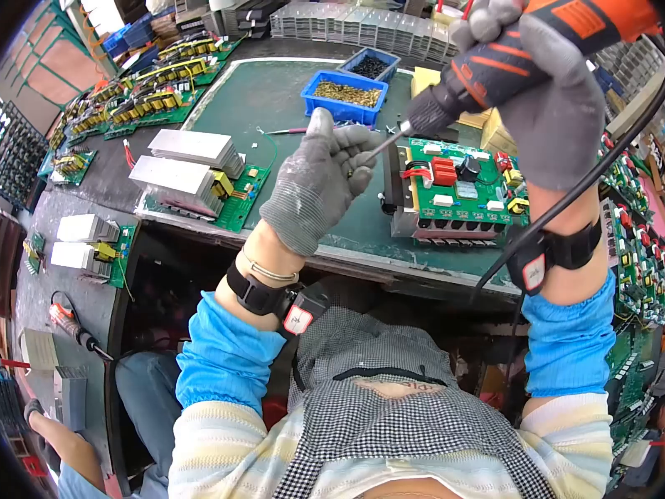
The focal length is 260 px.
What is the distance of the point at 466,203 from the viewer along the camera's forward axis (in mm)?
283

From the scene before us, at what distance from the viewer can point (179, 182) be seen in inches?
12.17

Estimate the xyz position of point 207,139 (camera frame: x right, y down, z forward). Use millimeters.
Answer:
(-196, -168, 333)

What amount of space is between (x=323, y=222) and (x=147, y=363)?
19.15 inches

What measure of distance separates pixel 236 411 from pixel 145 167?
378 mm

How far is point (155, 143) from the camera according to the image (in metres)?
0.341

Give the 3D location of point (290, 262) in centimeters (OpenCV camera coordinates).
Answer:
(-4.1, 1.3, 25.1)

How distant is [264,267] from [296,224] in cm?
5.4

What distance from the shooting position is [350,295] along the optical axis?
1.915ft

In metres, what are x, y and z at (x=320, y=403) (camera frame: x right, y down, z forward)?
(-0.014, 0.160, 0.231)

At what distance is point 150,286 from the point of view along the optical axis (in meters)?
0.801

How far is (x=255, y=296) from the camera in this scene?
0.239 m

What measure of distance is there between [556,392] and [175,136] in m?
0.620

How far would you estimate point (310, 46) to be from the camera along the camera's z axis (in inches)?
21.59

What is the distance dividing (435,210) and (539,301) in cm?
16.4

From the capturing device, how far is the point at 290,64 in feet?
1.698

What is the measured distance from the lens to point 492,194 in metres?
0.291
